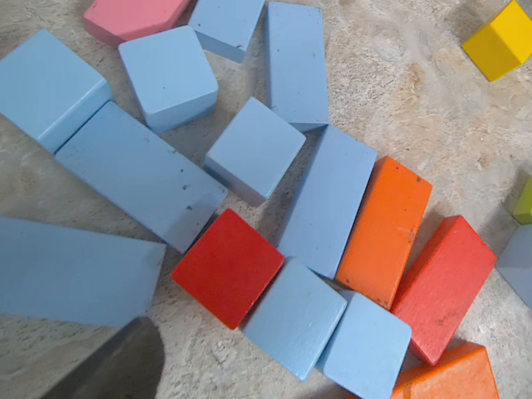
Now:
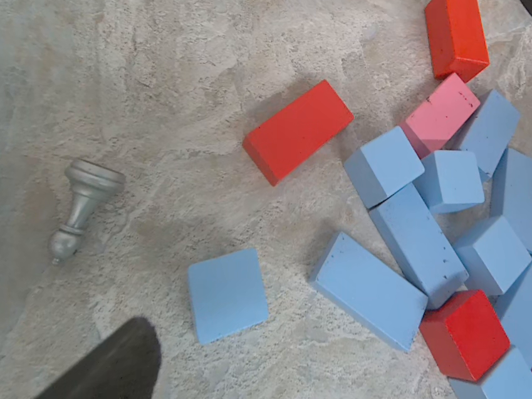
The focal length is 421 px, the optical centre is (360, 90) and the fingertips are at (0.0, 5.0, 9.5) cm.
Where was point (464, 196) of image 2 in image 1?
[180, 94]
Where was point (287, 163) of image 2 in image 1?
out of view
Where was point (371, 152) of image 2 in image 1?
out of view
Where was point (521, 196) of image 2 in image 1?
[296, 61]
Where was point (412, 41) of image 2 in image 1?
out of view
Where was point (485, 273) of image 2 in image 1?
[239, 183]
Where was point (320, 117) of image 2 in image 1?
out of view
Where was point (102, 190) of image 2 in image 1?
out of view
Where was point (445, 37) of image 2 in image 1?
out of view
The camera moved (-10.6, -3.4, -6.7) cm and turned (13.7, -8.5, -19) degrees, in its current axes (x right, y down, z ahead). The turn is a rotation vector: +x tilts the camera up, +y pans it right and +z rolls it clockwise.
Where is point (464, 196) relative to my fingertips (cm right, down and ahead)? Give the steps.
Same point in image 1: (180, 94)
Lens distortion: small
Corrected for the turn = (180, 94) rotated by (-13.7, 8.5, 19) degrees = (239, 145)
Disparity in x = 239 - 464 = -225 px
Pixels from centre = 239 - 360 = -121 px
Depth = (focal length × move right - pixels from centre × move ahead) / disparity = (421 × (-10.6) - (-121) × (-6.7)) / (-225) = (-4462.6 - 810.7) / (-225) = -5273.3 / (-225) = 23.4 cm
Right of the camera ≈ 5.8 cm
Down from the camera ≈ 5.5 cm
From the fingertips = (right, down, depth) - fingertips = (5.8, 5.5, 23.4) - (0.0, 5.0, 9.5) = (5.8, 0.5, 13.9) cm
Would closing now pinch that exact spot? no
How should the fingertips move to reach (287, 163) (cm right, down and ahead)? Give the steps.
Same point in image 1: out of view, so can't triangulate
Depth ≈ 22.2 cm
Right of the camera ≈ -3.8 cm
Down from the camera ≈ 3.6 cm
From the fingertips = (right, down, depth) - fingertips = (-3.8, 3.6, 22.2) - (0.0, 5.0, 9.5) = (-3.8, -1.4, 12.7) cm
Would closing now pinch that exact spot? no
